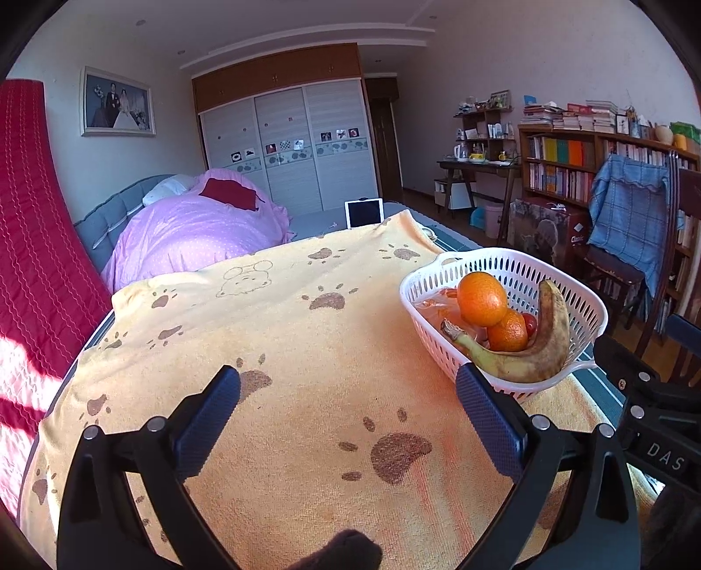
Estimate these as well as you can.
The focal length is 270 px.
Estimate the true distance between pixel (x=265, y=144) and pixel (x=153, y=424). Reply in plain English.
~3.95 m

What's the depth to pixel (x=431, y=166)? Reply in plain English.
3.84 m or so.

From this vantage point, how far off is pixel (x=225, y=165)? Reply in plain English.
It's roughly 3.28 m from the lens.

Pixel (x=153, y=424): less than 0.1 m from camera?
yes

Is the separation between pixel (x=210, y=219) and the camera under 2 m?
yes

